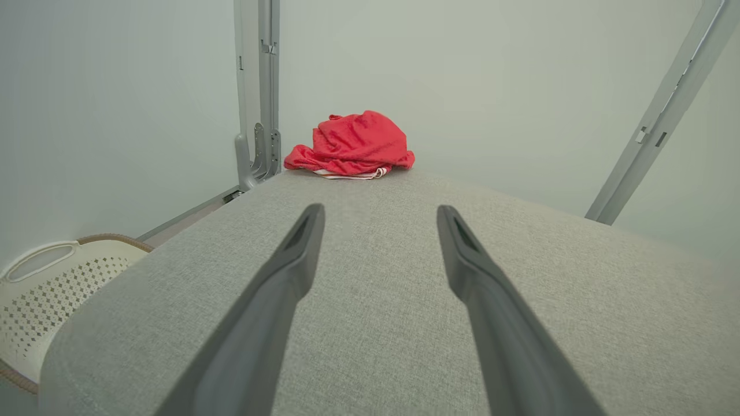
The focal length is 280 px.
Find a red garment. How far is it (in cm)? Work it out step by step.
Location: (358, 140)
Endpoints: (292, 150), (406, 137)
Size in the image = sqrt((406 - 292)**2 + (150 - 137)**2) = 115 px
True size ~ 18.9 cm
Depth = focal length * true size / size in the image = 280 * 18.9 / 115 = 46.0 cm
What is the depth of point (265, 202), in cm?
37.1
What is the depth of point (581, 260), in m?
0.336
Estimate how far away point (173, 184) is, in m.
0.696
